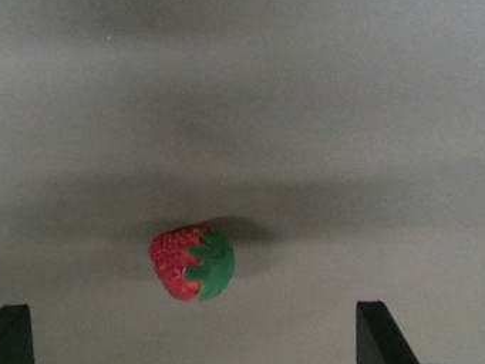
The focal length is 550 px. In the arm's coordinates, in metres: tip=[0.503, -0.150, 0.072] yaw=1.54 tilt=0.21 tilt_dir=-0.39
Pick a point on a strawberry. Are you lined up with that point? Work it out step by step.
Strawberry: pixel (191, 255)
Spot straight below the gripper: (217, 190)
Gap right in the picture: about -0.010 m
Gap up in the picture: about -0.022 m
Picture right, in the arm's axes = (cos(yaw), sin(yaw)) = (cos(1.54), sin(1.54)) = (0.031, 1.000)
Picture up, in the arm's axes = (-sin(yaw), cos(yaw)) = (-1.000, 0.031)
Move = gap right * picture right + gap up * picture up = -0.010 * (0.031, 1.000) + (-0.022) * (-1.000, 0.031) = (0.022, -0.011) m
Goal = tip + move = (0.503, -0.150) + (0.022, -0.011) = (0.525, -0.161) m
Length of the move = sqrt(0.022^2 + (-0.011)^2) = 0.025 m
Lined up (within 0.02 m)? 0.025 >= 0.02, so no
